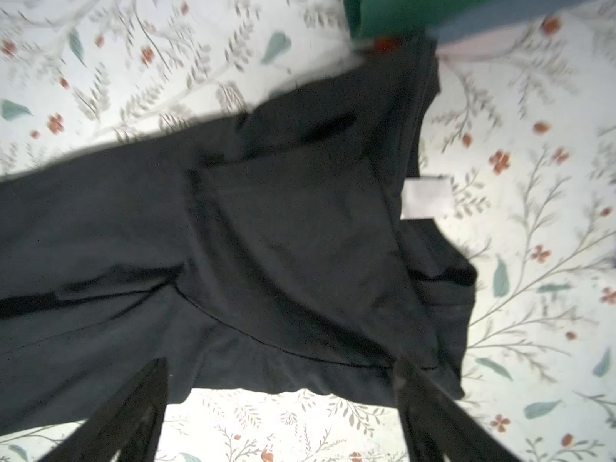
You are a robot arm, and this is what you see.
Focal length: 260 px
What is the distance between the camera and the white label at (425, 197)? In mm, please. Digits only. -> 233
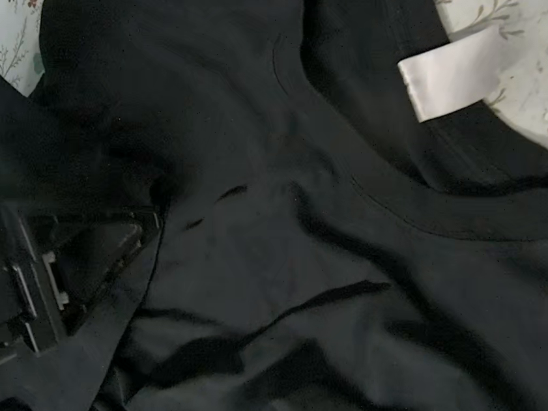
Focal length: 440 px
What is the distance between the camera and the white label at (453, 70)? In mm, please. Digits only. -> 202
